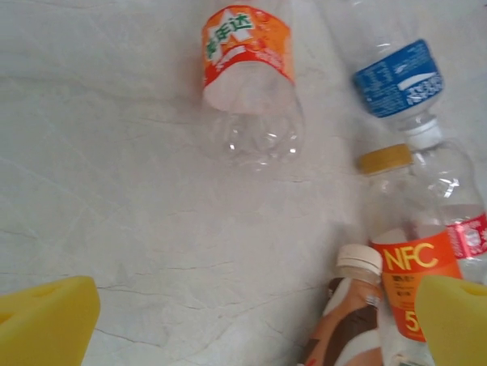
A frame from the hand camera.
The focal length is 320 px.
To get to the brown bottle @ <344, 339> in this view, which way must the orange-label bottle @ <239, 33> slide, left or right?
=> right
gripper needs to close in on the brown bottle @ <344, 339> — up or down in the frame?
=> down
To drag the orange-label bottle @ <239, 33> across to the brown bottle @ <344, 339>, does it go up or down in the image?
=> down
